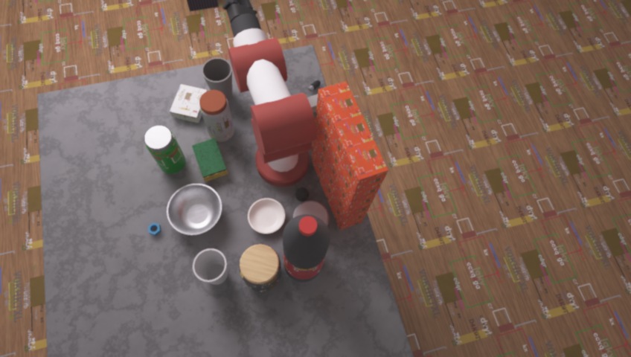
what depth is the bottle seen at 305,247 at 30.5in
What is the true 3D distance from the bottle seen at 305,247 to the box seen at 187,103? 22.6in
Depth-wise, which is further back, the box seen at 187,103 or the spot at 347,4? The spot at 347,4
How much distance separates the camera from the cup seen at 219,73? 45.3in
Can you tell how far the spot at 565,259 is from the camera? 73.6in
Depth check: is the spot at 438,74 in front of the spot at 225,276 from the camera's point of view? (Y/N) N
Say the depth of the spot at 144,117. 45.4in
